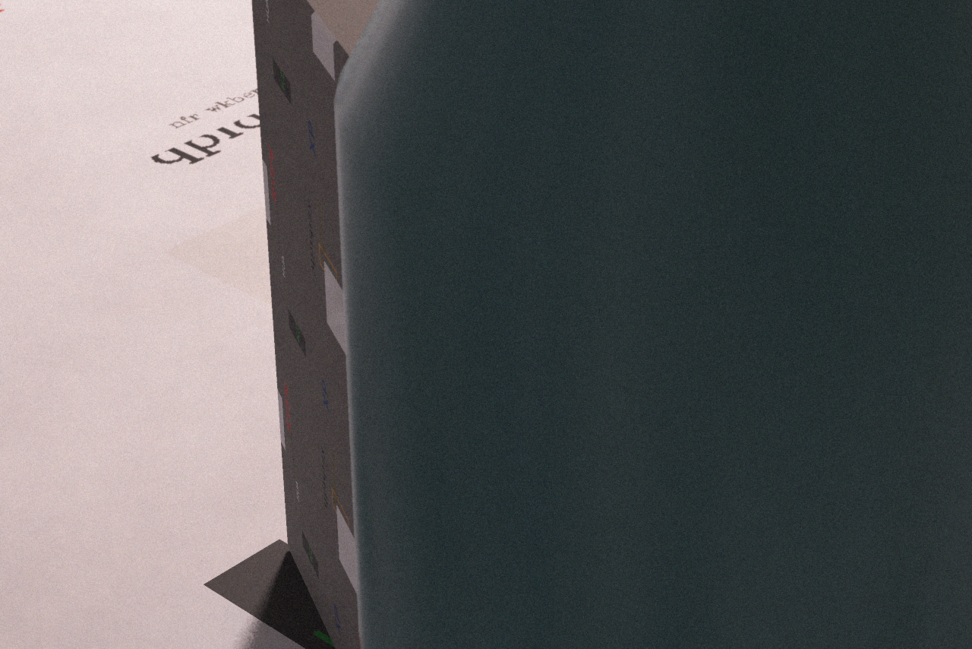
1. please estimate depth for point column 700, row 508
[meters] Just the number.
0.222
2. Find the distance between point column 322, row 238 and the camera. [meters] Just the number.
0.456
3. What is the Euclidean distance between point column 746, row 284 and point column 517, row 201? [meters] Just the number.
0.024
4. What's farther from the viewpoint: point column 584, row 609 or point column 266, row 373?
point column 266, row 373
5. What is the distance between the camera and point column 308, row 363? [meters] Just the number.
0.492
